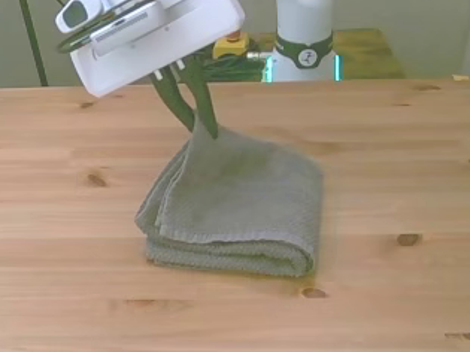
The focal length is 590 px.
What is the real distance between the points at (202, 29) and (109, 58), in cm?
11.4
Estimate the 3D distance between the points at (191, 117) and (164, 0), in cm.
14.1
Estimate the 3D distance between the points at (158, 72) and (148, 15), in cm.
6.5
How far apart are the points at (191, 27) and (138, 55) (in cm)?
7.1
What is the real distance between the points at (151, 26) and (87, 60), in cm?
8.7
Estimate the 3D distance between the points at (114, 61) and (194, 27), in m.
0.10
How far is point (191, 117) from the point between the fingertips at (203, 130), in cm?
2.1
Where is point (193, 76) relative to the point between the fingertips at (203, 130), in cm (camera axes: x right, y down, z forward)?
-1.1, -6.0, -3.2
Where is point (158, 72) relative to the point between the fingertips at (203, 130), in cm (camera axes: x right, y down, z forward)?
-5.0, -6.6, -2.6
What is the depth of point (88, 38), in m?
0.66
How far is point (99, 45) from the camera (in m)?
0.66
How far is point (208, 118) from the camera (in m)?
0.67
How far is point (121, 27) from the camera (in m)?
0.65
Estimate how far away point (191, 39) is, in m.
0.64
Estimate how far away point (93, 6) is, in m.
0.63
